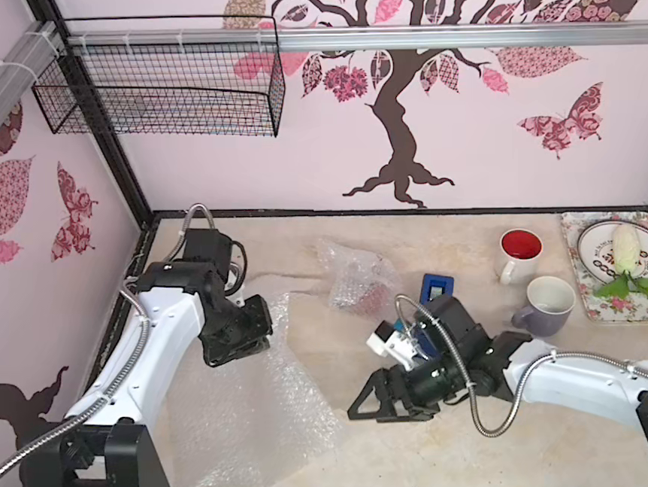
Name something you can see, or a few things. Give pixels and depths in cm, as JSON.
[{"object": "black wire basket", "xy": [225, 77], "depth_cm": 96.6}, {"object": "white green toy vegetable", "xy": [626, 241], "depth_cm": 112.7}, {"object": "lavender mug", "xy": [549, 302], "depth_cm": 104.7}, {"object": "white mug red interior", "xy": [519, 250], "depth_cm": 107.5}]
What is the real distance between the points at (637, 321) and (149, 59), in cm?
100.2
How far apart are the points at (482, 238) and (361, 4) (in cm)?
53.3
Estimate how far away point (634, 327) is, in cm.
104.3
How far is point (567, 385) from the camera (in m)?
0.575
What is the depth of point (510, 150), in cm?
116.9
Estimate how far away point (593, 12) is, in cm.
94.0
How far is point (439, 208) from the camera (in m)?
1.250
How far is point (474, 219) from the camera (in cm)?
123.2
